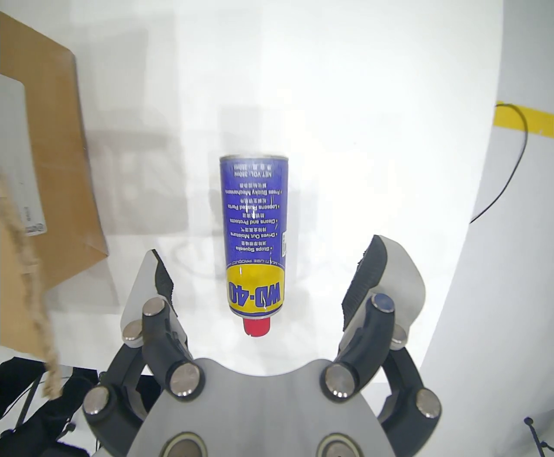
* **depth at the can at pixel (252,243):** 0.20 metres
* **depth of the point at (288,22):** 0.20 metres
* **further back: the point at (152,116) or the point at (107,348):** the point at (107,348)
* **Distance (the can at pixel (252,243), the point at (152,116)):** 0.18 metres
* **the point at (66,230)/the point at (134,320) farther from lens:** the point at (66,230)
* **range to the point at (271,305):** 0.22 metres
